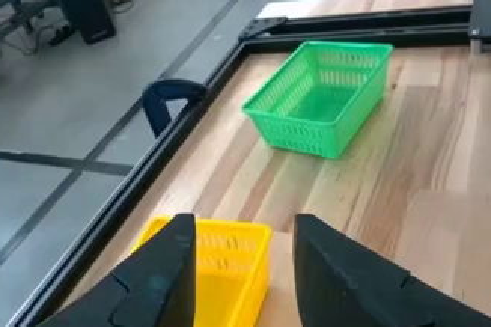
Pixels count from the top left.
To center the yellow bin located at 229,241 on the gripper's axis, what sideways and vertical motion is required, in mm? right: 9 and down: 148
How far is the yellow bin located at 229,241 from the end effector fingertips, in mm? 296
